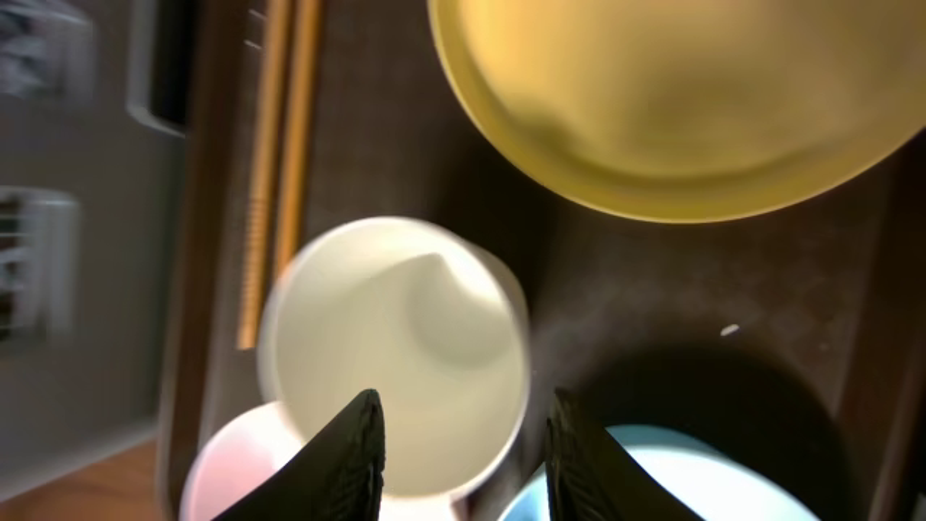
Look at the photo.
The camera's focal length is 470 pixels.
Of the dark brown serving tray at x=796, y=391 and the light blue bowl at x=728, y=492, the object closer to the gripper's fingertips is the light blue bowl.
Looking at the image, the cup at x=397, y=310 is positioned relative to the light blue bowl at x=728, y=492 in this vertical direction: up.
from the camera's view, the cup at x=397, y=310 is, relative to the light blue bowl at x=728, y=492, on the left.
